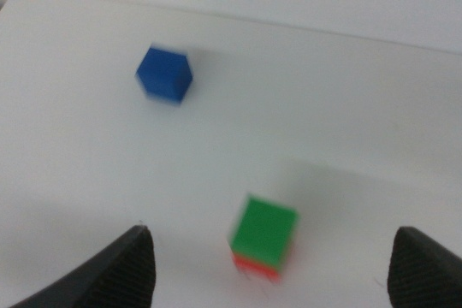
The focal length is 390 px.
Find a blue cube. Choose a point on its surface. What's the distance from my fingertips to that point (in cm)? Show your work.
Where the fingertips would meet: at (271, 256), depth ≈ 11.9 cm
Blue cube: at (165, 75), depth ≈ 47.4 cm
Ahead = object depth - fingertip depth = 47.4 - 11.9 = 35.5 cm
Right of the fingertips ≈ -11.0 cm
Down from the fingertips ≈ -12.6 cm
Total distance = √(ahead² + right² + down²) = √(35.5² + (-11.0)² + (-12.6)²) = 39.2 cm
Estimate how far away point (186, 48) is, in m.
0.56
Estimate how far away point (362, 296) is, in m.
0.41
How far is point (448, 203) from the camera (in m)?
0.46
